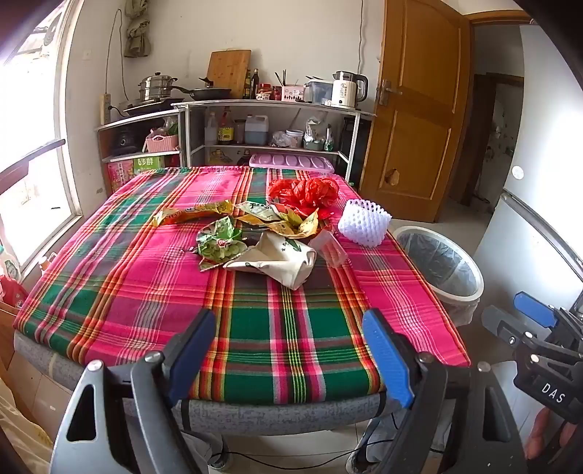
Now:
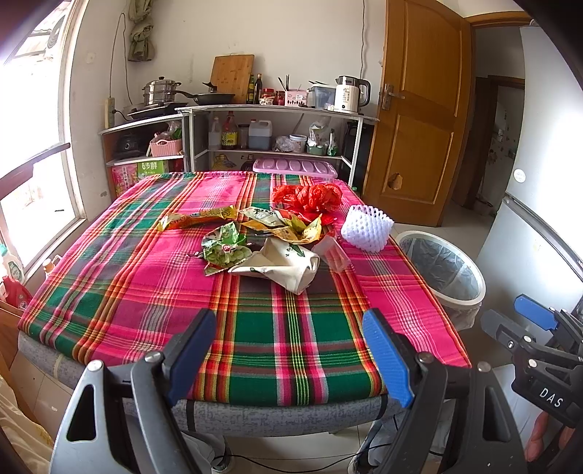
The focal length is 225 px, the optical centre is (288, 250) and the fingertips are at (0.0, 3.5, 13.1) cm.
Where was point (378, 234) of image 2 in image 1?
[375, 229]
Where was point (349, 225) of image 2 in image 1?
[347, 219]
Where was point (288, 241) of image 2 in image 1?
[284, 236]
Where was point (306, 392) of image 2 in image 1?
[303, 389]
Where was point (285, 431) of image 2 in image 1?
[282, 430]
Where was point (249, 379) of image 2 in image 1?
[244, 377]
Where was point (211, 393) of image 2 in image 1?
[206, 392]
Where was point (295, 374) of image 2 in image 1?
[291, 371]
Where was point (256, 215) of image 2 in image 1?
[252, 210]
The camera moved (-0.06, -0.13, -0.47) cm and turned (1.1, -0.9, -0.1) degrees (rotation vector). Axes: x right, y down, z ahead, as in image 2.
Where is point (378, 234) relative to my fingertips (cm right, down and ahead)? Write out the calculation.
In image 1: (375, 229)
Lens distortion: small
Without the rotation = (375, 229) rotated by (-1.1, 0.9, 0.1) degrees = (379, 233)
Disparity in x = 379 - 378 = 1 px, too small to triangulate
Depth ≈ 30.9 cm
Right of the camera ≈ 13.1 cm
Down from the camera ≈ -2.3 cm
Offset = (right, down, depth) - fingertips = (13.1, -2.3, 30.9) - (0.0, 3.5, 13.1) = (13.1, -5.8, 17.8) cm
If I closed now, would that point be between the fingertips? no
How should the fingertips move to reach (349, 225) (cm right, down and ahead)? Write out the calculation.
In image 1: (347, 219)
Lens distortion: small
Without the rotation = (347, 219) rotated by (-1.1, 0.9, 0.1) degrees = (351, 223)
Disparity in x = 351 - 349 = 2 px, too small to triangulate
Depth ≈ 32.7 cm
Right of the camera ≈ 9.2 cm
Down from the camera ≈ -3.8 cm
Offset = (right, down, depth) - fingertips = (9.2, -3.8, 32.7) - (0.0, 3.5, 13.1) = (9.2, -7.3, 19.6) cm
If I closed now, would that point be between the fingertips? no
